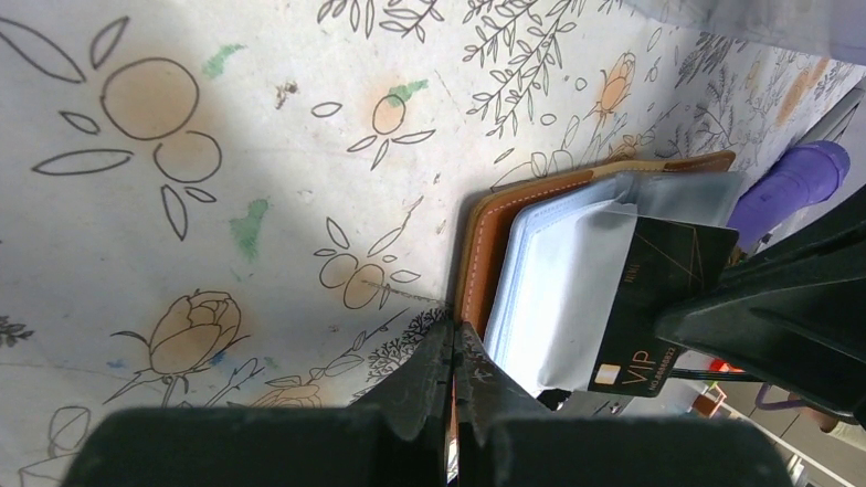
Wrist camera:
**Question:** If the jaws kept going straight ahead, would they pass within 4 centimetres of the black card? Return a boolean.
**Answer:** False

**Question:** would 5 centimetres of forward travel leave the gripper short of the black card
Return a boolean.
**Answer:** False

